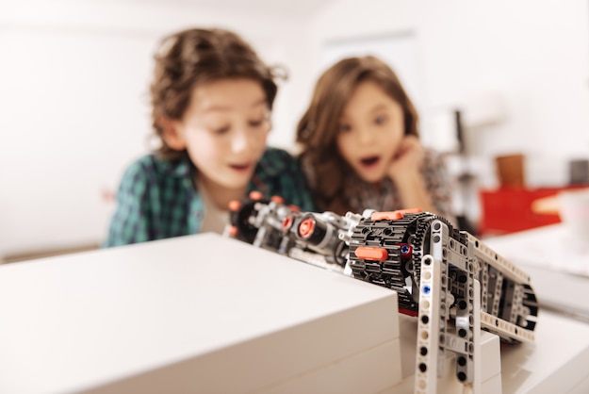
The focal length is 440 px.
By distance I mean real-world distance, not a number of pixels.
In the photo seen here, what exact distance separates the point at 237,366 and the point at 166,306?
9 cm

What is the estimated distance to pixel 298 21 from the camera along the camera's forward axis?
2121mm

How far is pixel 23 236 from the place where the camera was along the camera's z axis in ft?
7.70

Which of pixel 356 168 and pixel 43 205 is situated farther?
pixel 43 205

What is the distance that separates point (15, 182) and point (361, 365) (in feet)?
8.30

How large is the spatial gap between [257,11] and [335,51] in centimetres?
90

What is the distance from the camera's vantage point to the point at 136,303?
0.36 m

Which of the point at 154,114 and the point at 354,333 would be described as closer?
the point at 354,333

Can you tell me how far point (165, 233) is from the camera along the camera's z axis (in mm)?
878

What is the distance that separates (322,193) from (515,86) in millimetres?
1793

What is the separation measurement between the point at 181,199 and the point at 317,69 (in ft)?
3.52

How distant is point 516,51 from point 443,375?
7.39 feet

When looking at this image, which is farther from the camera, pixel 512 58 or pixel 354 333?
pixel 512 58

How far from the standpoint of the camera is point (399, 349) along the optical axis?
1.15 feet

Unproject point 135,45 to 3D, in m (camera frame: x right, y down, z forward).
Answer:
(-0.90, -0.86, 2.50)

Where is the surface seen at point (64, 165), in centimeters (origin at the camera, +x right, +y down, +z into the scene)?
(-126, -17, 242)

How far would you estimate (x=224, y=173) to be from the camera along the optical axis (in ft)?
2.79

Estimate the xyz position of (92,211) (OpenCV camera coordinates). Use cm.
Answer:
(-115, 8, 251)

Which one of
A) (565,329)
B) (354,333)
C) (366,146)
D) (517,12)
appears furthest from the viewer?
(517,12)

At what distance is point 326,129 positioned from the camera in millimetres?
840

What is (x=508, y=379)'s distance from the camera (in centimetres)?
40

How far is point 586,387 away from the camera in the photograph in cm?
45

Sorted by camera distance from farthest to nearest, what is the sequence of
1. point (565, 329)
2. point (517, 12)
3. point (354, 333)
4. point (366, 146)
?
point (517, 12)
point (366, 146)
point (565, 329)
point (354, 333)
